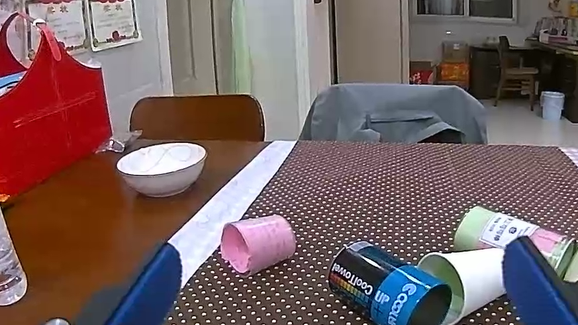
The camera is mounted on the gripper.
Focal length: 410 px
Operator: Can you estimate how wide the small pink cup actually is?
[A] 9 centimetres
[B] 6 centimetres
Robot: B
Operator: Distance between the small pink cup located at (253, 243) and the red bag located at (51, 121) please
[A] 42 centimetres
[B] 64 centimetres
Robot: B
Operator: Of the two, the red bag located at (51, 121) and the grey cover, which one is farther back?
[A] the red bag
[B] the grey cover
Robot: B
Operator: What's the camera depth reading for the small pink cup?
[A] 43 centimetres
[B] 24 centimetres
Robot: A
